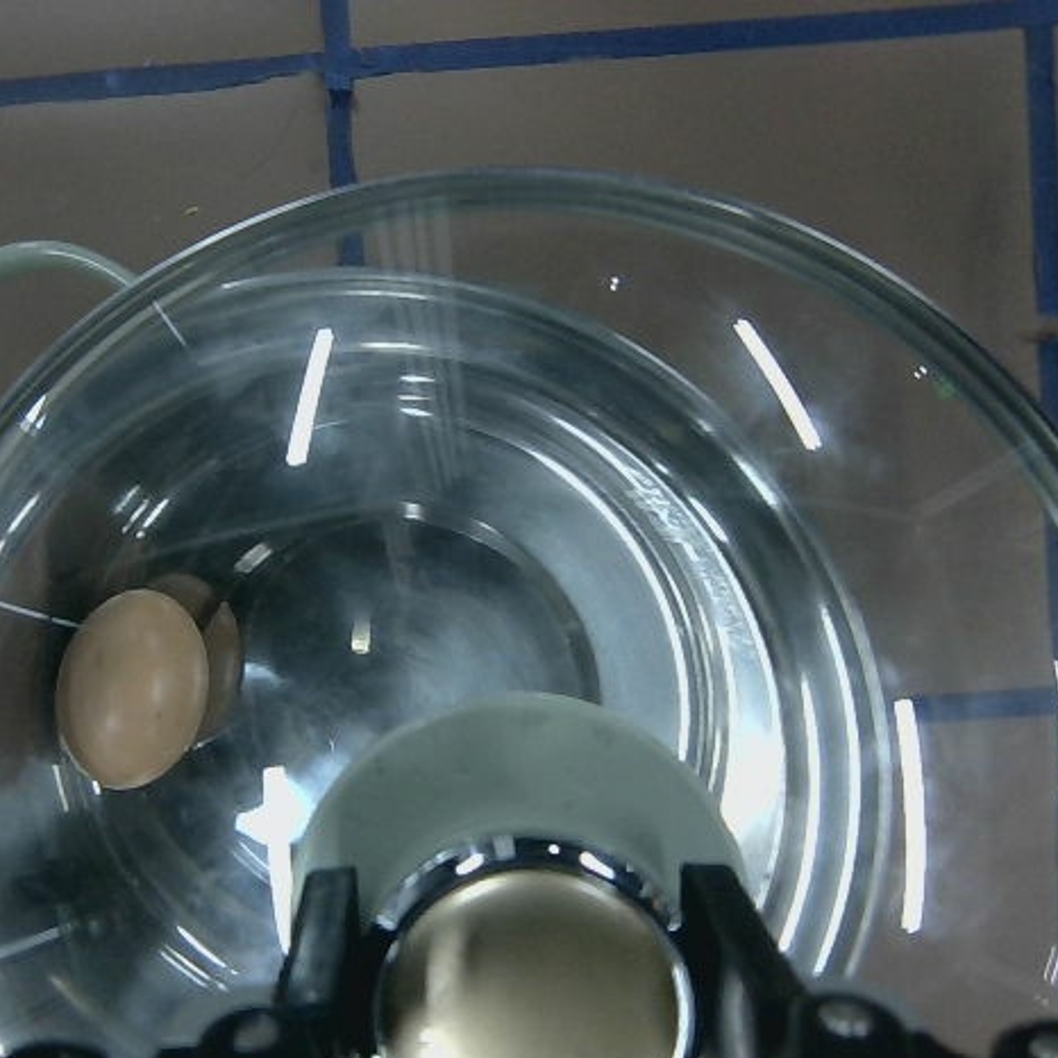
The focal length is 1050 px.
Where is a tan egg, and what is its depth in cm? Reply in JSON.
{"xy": [132, 668], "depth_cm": 29.3}
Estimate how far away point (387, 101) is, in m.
0.361
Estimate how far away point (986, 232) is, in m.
0.361
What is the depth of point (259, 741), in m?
0.312
